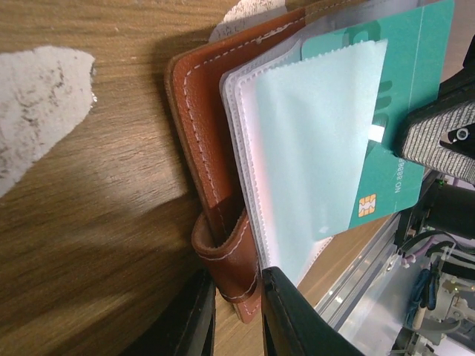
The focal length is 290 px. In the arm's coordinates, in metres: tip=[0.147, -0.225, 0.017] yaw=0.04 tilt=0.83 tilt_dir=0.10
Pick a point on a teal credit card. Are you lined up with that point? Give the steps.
Teal credit card: pixel (416, 33)
Where the gripper would land if it went straight down: (238, 285)
Offset right in the image ≈ 0.067 m
Offset up in the image ≈ 0.075 m
Image right, in the arm's axes = (cos(yaw), sin(yaw)) = (cos(0.04), sin(0.04)) = (0.999, 0.040)
Image up, in the arm's axes = (-sin(yaw), cos(yaw)) = (-0.040, 0.999)
Move = offset right · image right + offset up · image up = 0.067 · (0.999, 0.040) + 0.075 · (-0.040, 0.999) = (0.064, 0.078) m
New position = tip + move = (0.147, -0.225) + (0.064, 0.078) = (0.211, -0.147) m
Distance to move = √(0.064² + 0.078²) = 0.101 m
Lined up (within 0.02 m)? 0.101 ≥ 0.02, so no
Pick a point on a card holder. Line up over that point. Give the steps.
Card holder: pixel (223, 244)
Where the gripper would land if it went straight down: (238, 285)
Offset right in the image ≈ -0.009 m
Offset up in the image ≈ 0.022 m
Image right, in the arm's axes = (cos(yaw), sin(yaw)) = (cos(0.04), sin(0.04)) = (0.999, 0.040)
Image up, in the arm's axes = (-sin(yaw), cos(yaw)) = (-0.040, 0.999)
Move = offset right · image right + offset up · image up = -0.009 · (0.999, 0.040) + 0.022 · (-0.040, 0.999) = (-0.010, 0.022) m
New position = tip + move = (0.147, -0.225) + (-0.010, 0.022) = (0.137, -0.203) m
Distance to move = √((-0.010)² + 0.022²) = 0.024 m
Lined up to begin with (within 0.02 m)? 0.024 ≥ 0.02, so no
